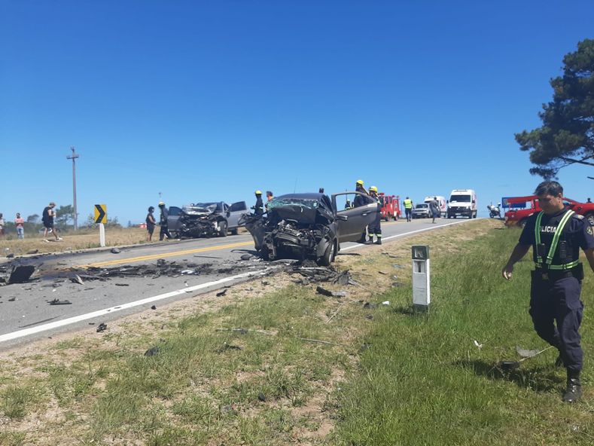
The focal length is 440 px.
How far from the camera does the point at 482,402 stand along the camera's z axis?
358 centimetres

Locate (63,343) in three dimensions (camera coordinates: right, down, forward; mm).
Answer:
(-2413, 1242, 4568)

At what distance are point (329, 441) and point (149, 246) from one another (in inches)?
580

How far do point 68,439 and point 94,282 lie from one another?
610cm

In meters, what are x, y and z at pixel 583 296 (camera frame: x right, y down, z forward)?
(5.00, 1.28, 7.69)

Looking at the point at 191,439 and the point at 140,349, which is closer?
the point at 191,439

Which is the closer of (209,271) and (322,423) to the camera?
(322,423)

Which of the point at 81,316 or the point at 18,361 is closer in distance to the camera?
the point at 18,361

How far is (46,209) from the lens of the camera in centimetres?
2028

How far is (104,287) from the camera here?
7.95m

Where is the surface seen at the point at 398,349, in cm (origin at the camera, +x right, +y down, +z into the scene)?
(111, 137, 480)

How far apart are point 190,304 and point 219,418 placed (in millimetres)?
3376

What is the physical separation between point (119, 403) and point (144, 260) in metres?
8.80

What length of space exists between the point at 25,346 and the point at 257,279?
450 centimetres

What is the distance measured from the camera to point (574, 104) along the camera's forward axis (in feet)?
96.7

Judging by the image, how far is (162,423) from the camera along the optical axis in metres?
3.12

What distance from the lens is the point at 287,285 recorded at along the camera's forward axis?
8039mm

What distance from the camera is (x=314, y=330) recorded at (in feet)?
17.9

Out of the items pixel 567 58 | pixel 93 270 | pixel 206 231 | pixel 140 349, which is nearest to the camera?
pixel 140 349

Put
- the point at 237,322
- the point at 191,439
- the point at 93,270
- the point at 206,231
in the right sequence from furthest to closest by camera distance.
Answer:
the point at 206,231, the point at 93,270, the point at 237,322, the point at 191,439

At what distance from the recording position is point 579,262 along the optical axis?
158 inches

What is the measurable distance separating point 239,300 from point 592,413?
4655mm

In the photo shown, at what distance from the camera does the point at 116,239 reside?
24899mm
